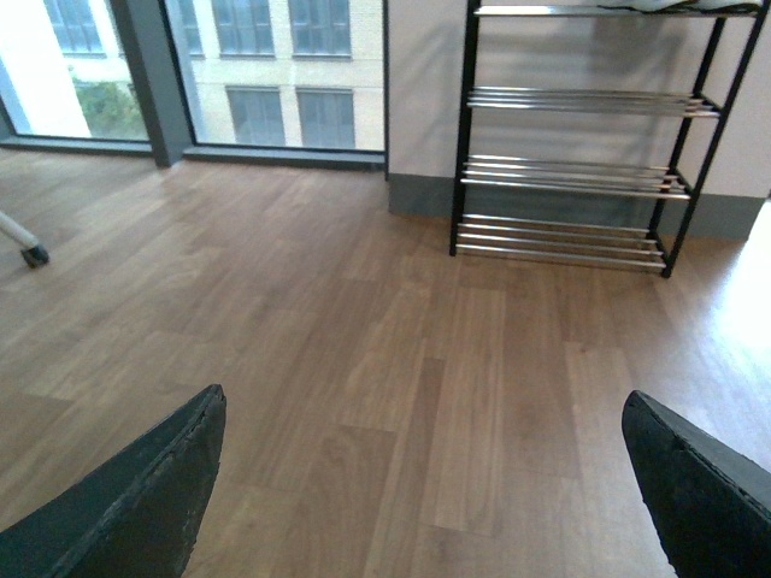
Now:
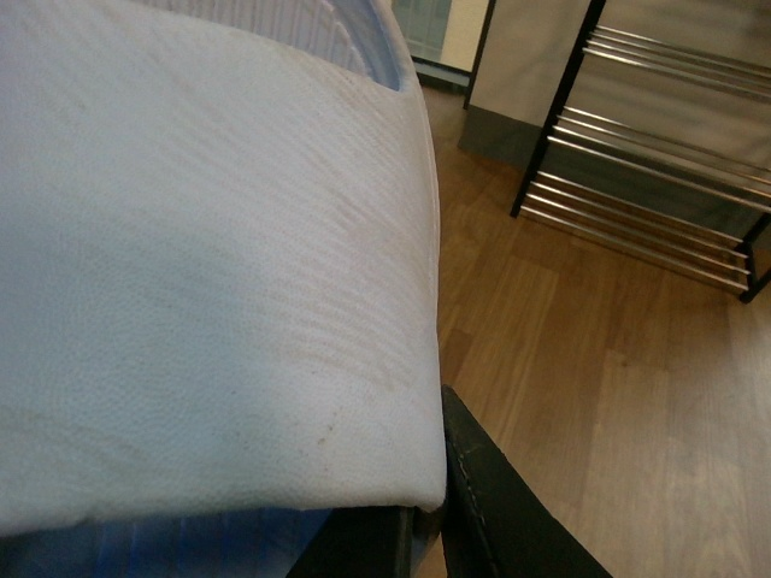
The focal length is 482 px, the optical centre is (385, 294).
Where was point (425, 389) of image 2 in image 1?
moved
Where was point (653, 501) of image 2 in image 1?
hidden
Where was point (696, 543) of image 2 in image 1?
hidden
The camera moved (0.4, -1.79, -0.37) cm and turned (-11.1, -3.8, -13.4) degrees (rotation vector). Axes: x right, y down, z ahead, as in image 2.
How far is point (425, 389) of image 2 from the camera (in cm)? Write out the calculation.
In image 1: it moved, so can't triangulate
Depth: about 7.5 cm
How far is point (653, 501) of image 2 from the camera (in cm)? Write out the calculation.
In image 1: hidden, so can't triangulate
Depth: about 57.9 cm
